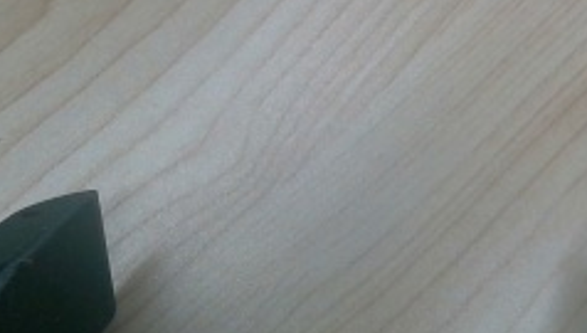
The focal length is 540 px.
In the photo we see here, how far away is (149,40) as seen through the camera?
0.16m

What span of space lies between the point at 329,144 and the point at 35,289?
90mm

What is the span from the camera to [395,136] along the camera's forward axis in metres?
0.15

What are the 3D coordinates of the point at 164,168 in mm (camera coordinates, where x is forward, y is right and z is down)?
(147, -35, 1)

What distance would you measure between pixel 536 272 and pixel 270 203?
0.07m

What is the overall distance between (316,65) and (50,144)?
3.03 inches

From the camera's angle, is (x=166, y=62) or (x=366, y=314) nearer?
(x=366, y=314)

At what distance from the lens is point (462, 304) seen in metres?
0.13

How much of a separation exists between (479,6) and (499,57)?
1.9 cm

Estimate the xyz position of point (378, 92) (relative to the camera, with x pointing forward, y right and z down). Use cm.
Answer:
(15.5, 2.5, -2.1)

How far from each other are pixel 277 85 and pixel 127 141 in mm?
45

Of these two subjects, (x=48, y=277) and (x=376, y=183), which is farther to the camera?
(x=376, y=183)

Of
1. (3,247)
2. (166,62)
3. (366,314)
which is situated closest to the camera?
(3,247)

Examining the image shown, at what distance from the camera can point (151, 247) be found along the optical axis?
5.44 inches

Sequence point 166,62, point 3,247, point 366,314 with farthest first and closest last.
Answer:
point 166,62, point 366,314, point 3,247

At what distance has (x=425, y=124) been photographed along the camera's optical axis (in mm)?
150

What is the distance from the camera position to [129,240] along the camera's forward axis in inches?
5.47

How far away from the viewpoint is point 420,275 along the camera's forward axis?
13.3 centimetres

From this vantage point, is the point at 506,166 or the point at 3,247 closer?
the point at 3,247

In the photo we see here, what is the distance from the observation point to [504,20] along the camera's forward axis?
0.16 m

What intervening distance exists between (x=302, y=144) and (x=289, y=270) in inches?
1.39

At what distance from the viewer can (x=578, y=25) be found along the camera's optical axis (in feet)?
0.53

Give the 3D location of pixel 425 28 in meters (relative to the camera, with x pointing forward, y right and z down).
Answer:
(0.163, 0.040, -0.041)
